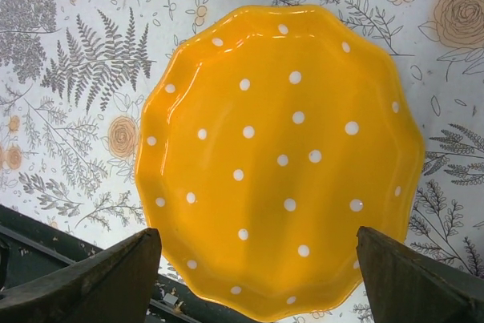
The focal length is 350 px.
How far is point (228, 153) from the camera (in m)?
0.241
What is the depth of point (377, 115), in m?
0.195
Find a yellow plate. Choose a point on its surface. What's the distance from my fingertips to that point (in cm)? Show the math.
Where the fingertips would meet: at (257, 234), depth ≈ 14.9 cm
Yellow plate: at (280, 159), depth ≈ 22.4 cm
Ahead = object depth - fingertip depth = 22.4 - 14.9 = 7.5 cm
Right of the fingertips ≈ 1.4 cm
Down from the fingertips ≈ -3.9 cm
Distance = √(ahead² + right² + down²) = √(7.5² + 1.4² + (-3.9)²) = 8.6 cm
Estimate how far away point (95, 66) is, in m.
0.341
